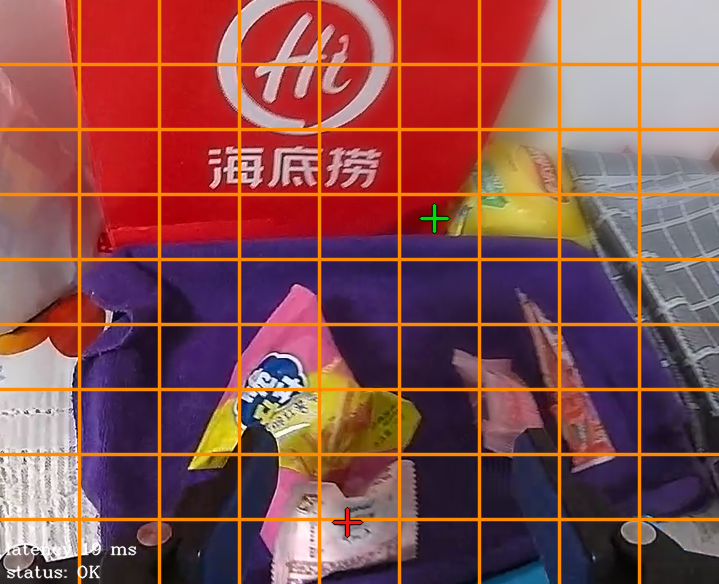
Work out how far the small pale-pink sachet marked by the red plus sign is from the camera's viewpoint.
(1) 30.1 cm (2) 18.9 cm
(2) 18.9 cm
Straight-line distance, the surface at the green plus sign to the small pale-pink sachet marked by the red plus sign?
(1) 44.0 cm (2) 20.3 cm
(2) 20.3 cm
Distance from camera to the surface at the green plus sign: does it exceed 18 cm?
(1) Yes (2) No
(1) Yes
